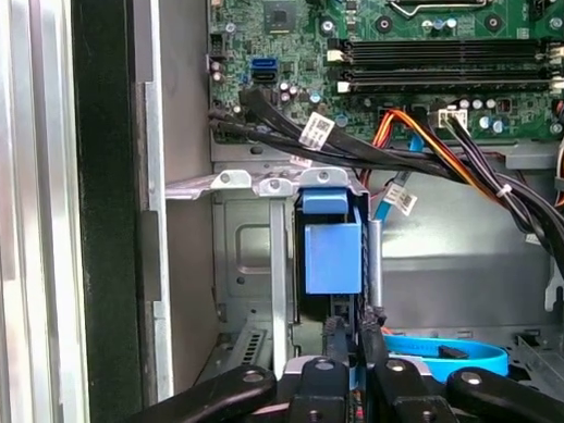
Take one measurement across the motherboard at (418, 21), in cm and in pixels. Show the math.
True size ≈ 24.3 cm
Edge pixels: (208, 21), (563, 21)
Size in pixels = 563 − 208 = 355 px
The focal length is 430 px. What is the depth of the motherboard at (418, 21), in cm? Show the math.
Depth = focal length × true size / size in pixels = 430 × 24.3 / 355 = 29.4 cm
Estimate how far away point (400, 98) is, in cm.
29.3
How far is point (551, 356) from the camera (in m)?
0.294
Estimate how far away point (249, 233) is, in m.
0.315
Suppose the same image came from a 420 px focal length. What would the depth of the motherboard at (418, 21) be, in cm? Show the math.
Depth = focal length × true size / size in pixels = 420 × 24.3 / 355 = 28.7 cm
